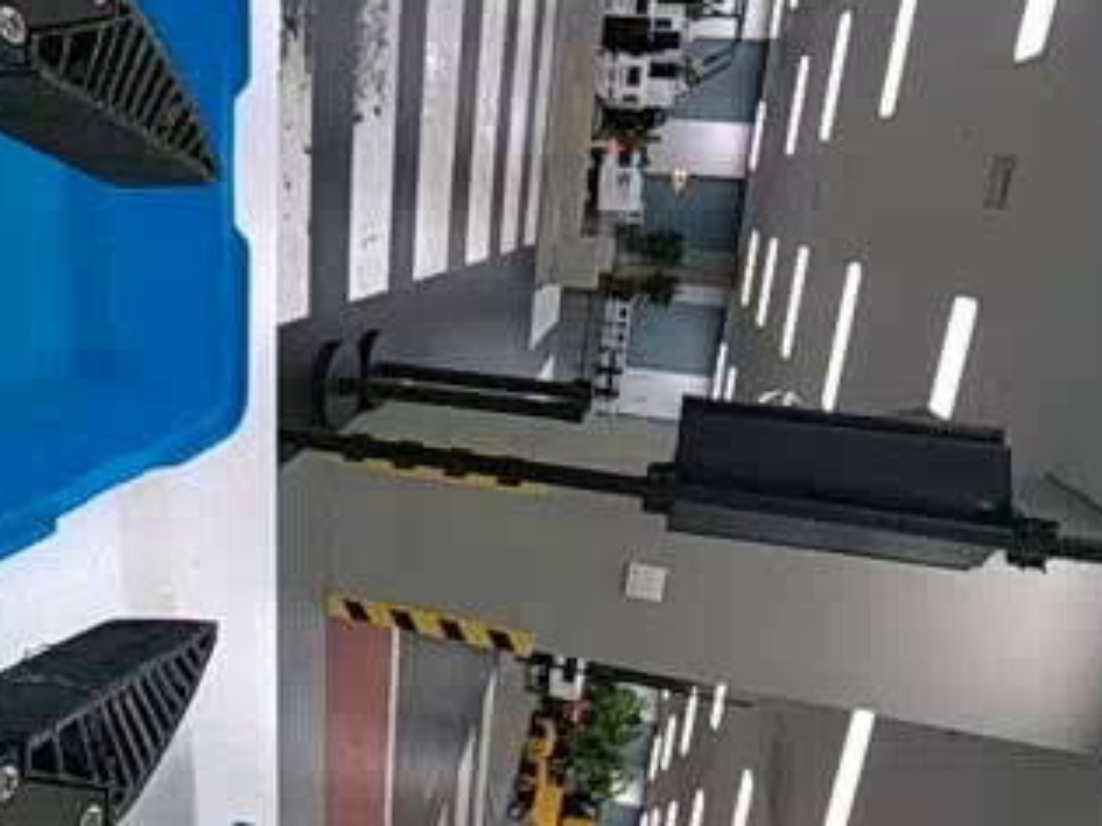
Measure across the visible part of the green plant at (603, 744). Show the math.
Actual size ~ 79.5 cm
Edge pixels: (568, 740), (627, 748)
Apparent size = sqrt((627 - 568)**2 + (748 - 740)**2) = 60 px
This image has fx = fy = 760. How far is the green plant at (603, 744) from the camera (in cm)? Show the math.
Depth = focal length * actual size / apparent size = 760 * 79.5 / 60 = 1007.0 cm
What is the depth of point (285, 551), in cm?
247.1
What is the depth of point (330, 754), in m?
3.138
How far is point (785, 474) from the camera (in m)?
1.698
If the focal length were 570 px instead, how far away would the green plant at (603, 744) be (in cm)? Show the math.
Depth = focal length * actual size / apparent size = 570 * 79.5 / 60 = 755.2 cm
